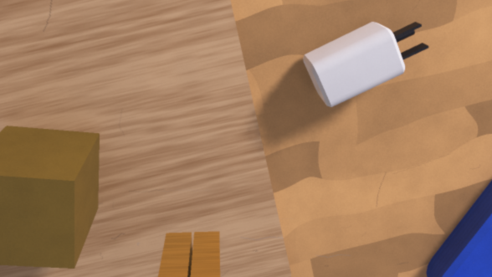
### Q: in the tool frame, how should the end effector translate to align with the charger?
The in-plane displacement between the gripper axis and the charger amounts to 8.2cm to the right and 5.5cm up.

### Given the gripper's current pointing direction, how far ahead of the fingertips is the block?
The forward offset of the block from the gripper's fingertips along the gripper's axis is 5.2cm.

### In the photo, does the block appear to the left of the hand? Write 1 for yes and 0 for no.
1

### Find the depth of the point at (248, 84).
The camera's distance to the point at (248, 84) comes out to 24.7cm.

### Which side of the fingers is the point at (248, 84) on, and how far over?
The left-right offset of the point at (248, 84) with respect to the end effector is 2.7cm to the right.

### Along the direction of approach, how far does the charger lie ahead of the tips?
The forward offset of the charger from the gripper's fingertips along the gripper's axis is 7.8cm.

